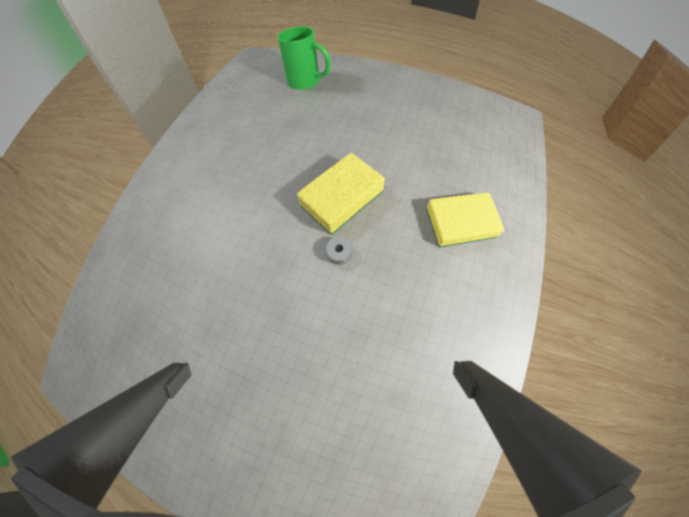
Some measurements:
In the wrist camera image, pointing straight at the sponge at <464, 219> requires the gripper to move up.
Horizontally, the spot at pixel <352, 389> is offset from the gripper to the right.
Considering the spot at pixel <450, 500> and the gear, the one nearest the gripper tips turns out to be the gear.
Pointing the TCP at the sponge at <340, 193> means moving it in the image up.
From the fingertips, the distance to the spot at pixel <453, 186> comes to 403mm.
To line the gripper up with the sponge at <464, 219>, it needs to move 176mm right.
